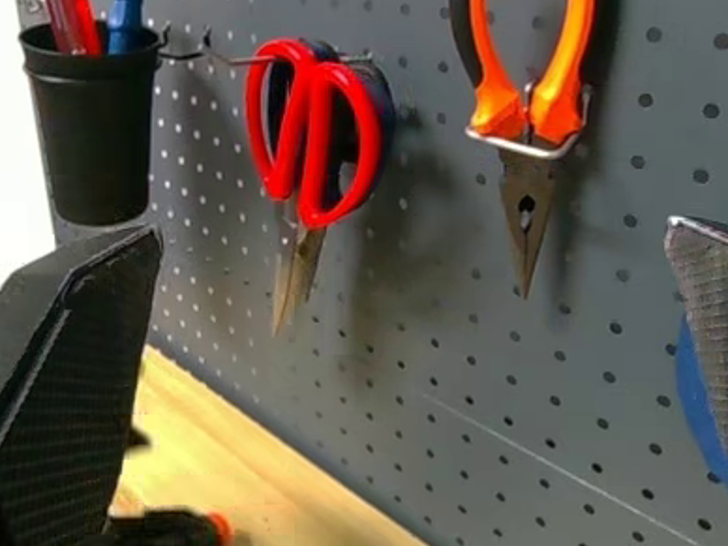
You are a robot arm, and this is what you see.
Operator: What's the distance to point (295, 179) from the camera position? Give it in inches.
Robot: approx. 14.3 inches
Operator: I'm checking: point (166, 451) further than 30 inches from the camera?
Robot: nope
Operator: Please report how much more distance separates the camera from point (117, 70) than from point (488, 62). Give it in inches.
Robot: approx. 5.6 inches
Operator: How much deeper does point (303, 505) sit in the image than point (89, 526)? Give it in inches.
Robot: approx. 15.8 inches
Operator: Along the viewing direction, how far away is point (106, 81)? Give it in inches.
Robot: approx. 16.4 inches
